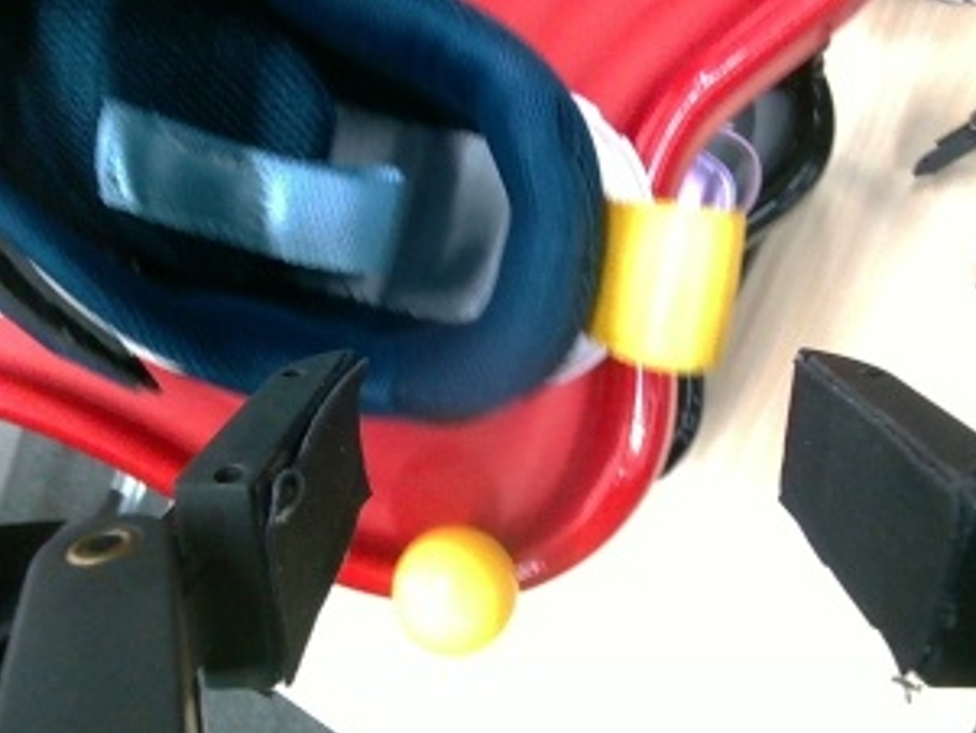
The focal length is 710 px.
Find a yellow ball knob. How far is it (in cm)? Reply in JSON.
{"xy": [455, 588], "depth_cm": 16.4}
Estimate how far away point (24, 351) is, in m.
0.174
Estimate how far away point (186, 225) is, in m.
0.131
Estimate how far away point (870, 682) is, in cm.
45.0
